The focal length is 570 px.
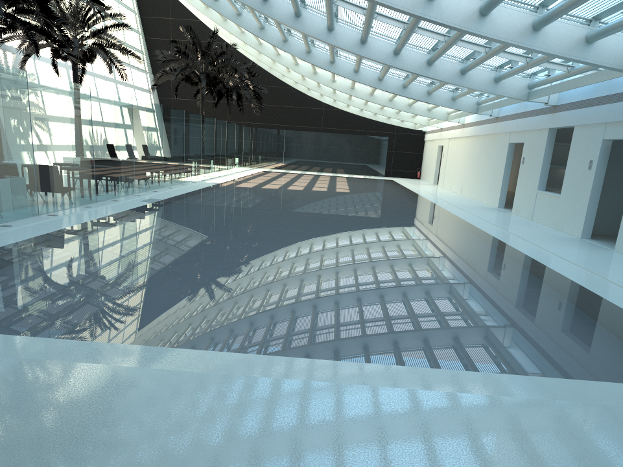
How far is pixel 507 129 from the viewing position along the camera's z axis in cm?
2123

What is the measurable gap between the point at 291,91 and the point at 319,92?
698 cm

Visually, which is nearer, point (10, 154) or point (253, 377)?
point (253, 377)

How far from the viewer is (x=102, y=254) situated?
8363 mm

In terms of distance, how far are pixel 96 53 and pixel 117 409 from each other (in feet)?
70.6

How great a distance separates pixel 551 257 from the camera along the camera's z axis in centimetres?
1084

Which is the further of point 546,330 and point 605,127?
point 605,127

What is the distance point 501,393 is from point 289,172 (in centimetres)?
3550

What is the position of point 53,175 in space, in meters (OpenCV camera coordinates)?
(-5.37, -1.17, 12.17)

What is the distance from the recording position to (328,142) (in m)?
40.4

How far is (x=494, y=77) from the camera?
1664 cm

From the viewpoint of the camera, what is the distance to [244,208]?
51.4 ft

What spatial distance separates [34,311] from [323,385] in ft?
10.4

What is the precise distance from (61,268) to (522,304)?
5923 mm

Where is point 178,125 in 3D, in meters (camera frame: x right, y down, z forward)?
(-4.85, -3.83, 21.68)

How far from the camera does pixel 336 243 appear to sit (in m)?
10.9

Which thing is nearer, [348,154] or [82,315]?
[82,315]

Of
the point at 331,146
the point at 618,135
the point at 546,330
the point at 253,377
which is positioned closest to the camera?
the point at 253,377

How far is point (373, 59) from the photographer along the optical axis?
16.8 metres

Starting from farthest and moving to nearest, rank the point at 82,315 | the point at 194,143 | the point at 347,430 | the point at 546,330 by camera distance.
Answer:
the point at 194,143, the point at 546,330, the point at 82,315, the point at 347,430

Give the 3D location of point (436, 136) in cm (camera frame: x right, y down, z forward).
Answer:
(766, -577, 3632)

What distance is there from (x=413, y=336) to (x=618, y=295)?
13.6 ft

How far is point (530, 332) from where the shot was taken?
19.3ft
